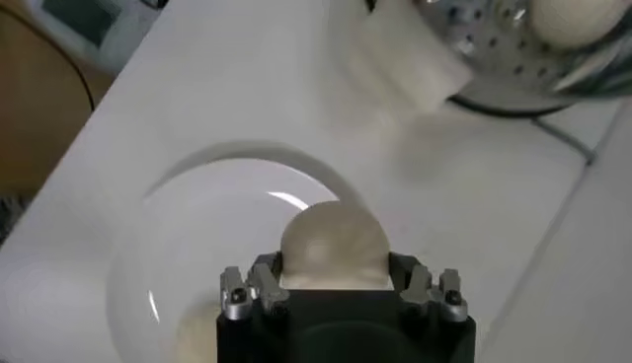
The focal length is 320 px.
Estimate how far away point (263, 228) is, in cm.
40.6
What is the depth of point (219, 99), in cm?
39.8
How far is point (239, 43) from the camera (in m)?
0.399
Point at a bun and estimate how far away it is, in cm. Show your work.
Position in the image: (334, 245)
Endpoints: (280, 245), (388, 245)
Span in pixels = 388 − 280 = 108 px
Actual span ≈ 7.6 cm
Distance from the camera = focal length × actual span / span in pixels = 320 × 7.6 / 108 = 22.5 cm
